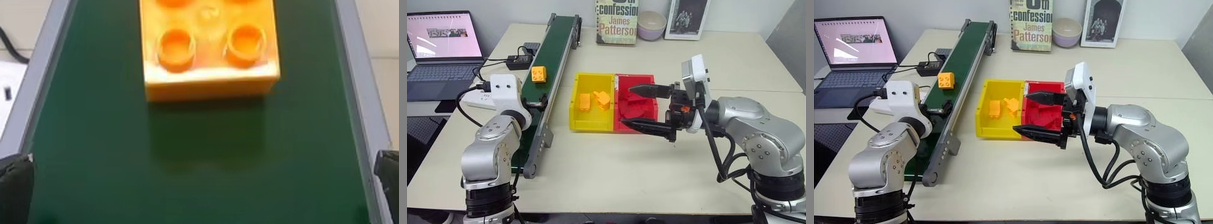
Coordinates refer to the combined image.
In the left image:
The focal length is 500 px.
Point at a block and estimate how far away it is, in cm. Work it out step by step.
Pixel: (207, 10)
Edge pixels: (139, 15), (272, 6)
Size in the image = sqrt((272 - 139)**2 + (15 - 6)**2) = 133 px
True size ~ 3.1 cm
Distance = focal length * true size / size in the image = 500 * 3.1 / 133 = 11.7 cm
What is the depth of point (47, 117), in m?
0.127
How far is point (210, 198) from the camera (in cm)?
11.0
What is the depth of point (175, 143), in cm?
12.0
